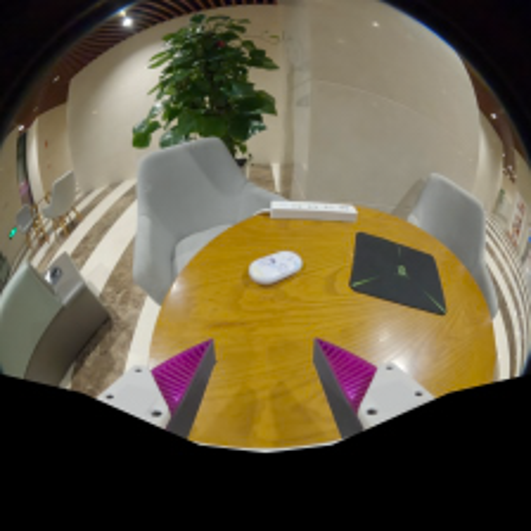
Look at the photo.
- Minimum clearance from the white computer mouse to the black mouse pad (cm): 9.7
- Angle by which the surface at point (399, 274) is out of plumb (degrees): 89
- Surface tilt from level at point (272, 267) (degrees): 9
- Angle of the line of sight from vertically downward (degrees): 46
